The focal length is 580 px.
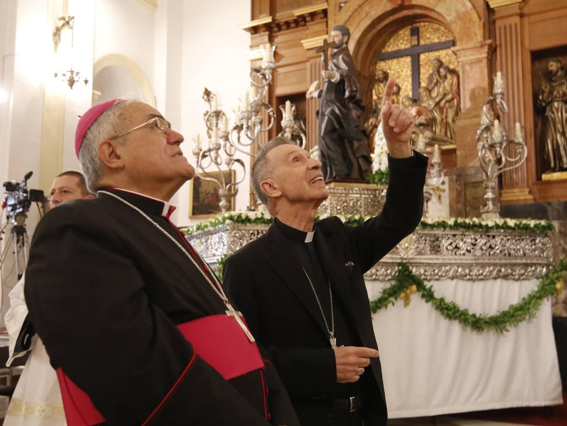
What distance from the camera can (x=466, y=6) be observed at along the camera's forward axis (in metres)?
9.87

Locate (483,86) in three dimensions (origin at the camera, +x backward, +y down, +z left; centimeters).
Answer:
(-956, -204, -324)

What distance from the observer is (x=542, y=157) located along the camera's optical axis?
9450mm

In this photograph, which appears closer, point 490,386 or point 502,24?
point 490,386

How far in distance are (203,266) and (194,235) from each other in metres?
3.57

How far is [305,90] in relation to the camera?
11.6 metres

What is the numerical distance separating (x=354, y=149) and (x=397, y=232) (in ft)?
13.3

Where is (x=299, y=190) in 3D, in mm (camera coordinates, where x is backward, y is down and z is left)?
(-2230, -87, -60)

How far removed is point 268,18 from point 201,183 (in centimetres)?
367

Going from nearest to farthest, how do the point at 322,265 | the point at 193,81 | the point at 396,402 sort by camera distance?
1. the point at 322,265
2. the point at 396,402
3. the point at 193,81

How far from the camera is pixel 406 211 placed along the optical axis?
2.14m

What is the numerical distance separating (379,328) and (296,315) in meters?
2.64

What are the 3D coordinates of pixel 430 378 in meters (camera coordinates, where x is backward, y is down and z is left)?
(-4.64, 1.31, -1.16)

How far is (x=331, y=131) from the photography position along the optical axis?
20.6ft

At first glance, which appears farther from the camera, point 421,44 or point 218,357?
point 421,44

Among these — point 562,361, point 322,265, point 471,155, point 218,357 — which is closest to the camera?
point 218,357

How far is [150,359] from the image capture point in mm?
1163

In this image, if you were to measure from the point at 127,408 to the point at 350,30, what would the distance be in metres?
10.6

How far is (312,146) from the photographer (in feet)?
36.8

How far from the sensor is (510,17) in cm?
960

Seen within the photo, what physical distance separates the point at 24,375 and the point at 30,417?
7.2 inches

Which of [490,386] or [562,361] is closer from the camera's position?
[490,386]

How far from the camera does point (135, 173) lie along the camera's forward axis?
1.57 metres
